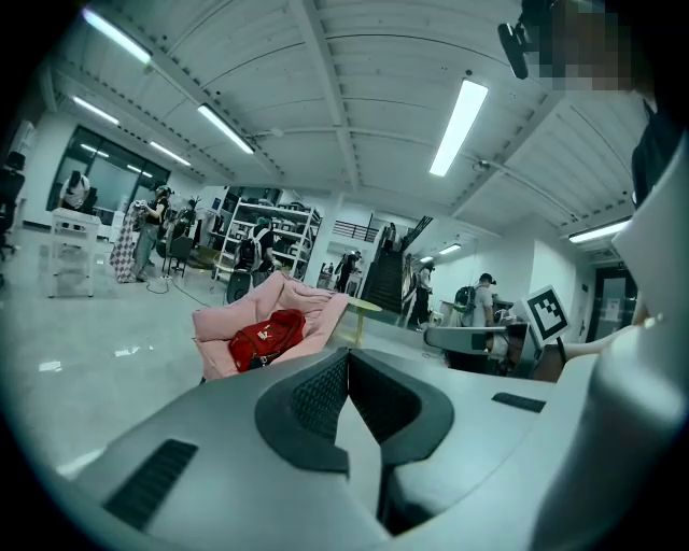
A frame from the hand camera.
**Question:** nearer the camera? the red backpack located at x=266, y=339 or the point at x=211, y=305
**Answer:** red backpack located at x=266, y=339

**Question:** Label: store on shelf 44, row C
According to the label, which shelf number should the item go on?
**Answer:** The item should go on shelf 44.

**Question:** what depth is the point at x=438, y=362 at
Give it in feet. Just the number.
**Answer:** 8.3

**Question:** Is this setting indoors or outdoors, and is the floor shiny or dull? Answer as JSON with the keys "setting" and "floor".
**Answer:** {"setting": "indoors", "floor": "shiny"}

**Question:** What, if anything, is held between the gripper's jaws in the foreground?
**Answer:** The gripper isn't holding anything.

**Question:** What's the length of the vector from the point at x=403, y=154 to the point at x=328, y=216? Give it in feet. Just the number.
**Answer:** 6.1

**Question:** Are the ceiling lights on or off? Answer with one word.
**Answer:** On

